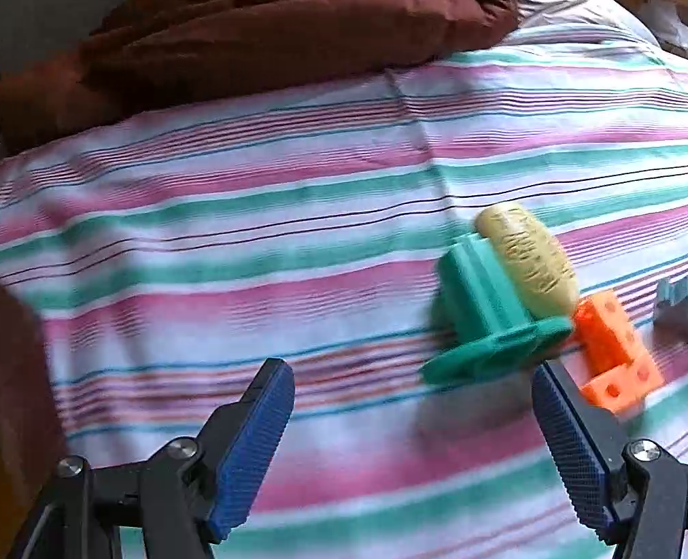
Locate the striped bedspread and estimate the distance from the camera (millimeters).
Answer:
(278,211), 240 millimeters

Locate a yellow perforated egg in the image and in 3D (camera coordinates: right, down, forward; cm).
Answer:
(527, 256), at (9.0, -1.1, 19.2)

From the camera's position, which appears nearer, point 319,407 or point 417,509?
point 417,509

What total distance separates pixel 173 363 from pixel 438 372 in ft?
0.409

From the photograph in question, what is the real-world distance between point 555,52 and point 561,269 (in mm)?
295

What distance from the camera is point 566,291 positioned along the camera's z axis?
0.600ft

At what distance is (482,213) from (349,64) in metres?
0.169

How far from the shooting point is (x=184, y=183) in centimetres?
25.4

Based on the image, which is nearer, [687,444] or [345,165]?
[687,444]

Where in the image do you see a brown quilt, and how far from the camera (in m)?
[291, 14], 0.261 m

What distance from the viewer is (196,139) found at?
10.88 inches

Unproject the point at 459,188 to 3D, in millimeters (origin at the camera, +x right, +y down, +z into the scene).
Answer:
(70, -56, 245)

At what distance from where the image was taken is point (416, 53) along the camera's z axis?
289 mm

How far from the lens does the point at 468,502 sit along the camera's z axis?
0.513 ft

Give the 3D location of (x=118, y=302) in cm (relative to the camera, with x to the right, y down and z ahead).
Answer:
(-12.6, 1.5, 20.9)

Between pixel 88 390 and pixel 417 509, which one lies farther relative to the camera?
pixel 88 390

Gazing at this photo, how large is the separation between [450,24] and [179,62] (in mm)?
209

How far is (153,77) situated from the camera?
0.282 metres

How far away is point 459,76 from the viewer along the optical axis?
1.011 feet

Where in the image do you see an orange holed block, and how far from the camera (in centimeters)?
(615, 355), 17.1 centimeters

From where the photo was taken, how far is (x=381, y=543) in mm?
150
